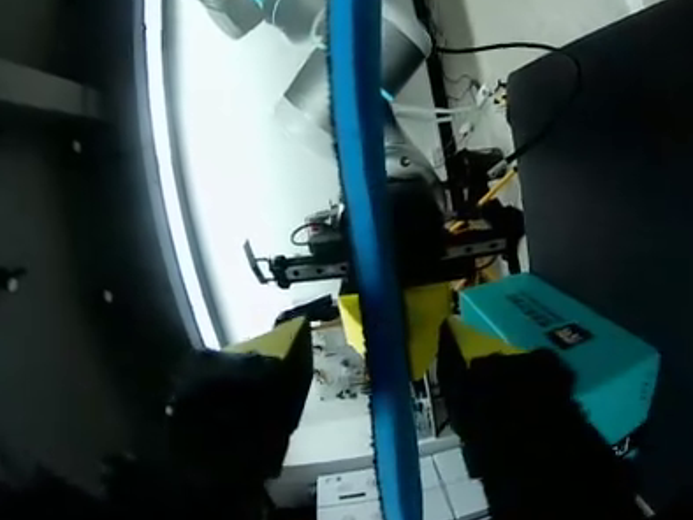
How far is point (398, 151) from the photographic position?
0.318 meters

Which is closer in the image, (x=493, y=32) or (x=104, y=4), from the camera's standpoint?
(x=493, y=32)

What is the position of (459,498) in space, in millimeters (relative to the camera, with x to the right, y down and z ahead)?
(847, 1982, 2452)

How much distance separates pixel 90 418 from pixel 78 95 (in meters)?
2.620

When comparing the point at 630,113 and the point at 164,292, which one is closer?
the point at 630,113

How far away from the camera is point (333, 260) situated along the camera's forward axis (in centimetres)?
22.0

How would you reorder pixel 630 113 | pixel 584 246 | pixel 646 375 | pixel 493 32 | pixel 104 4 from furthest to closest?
pixel 104 4
pixel 493 32
pixel 584 246
pixel 646 375
pixel 630 113

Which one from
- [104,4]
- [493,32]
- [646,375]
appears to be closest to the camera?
[646,375]

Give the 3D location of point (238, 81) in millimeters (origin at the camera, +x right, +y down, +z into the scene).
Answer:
(-934, -1453, 2751)

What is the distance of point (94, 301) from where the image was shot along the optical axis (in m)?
2.693

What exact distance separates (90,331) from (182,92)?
7.271ft

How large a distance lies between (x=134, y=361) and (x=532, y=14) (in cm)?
391.5

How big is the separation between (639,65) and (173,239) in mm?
3121

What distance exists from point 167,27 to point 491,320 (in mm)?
3461

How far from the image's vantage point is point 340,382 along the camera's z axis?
11.463ft

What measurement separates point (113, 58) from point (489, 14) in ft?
9.857

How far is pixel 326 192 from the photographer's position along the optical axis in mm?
3031

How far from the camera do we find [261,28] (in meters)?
2.647

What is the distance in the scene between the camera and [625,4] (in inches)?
30.73

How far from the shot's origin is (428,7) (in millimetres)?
2722

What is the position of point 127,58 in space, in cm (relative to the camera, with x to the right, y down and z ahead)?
(-191.5, -158.9, 240.1)

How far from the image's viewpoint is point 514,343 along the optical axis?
0.490m

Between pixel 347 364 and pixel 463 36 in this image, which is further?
pixel 347 364
